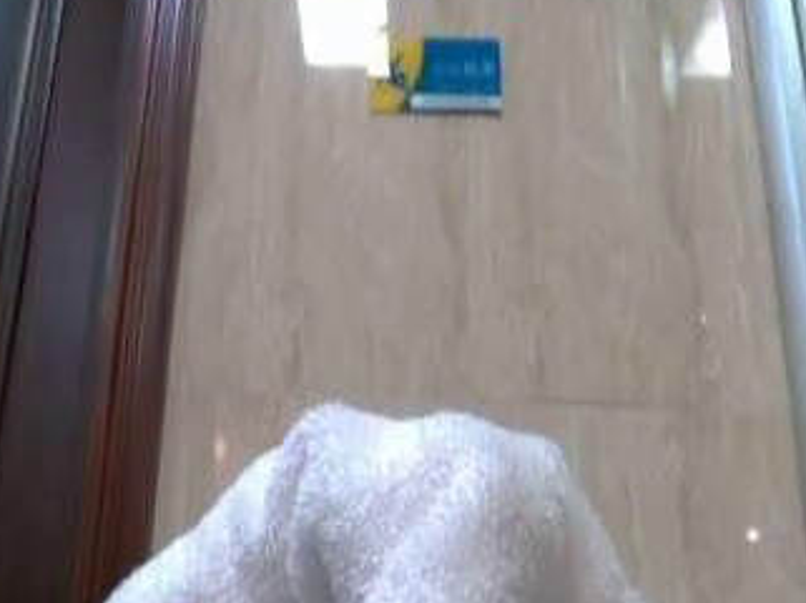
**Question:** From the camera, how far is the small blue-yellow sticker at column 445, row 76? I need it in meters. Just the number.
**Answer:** 0.731

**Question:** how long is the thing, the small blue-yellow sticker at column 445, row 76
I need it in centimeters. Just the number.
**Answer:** 9.9

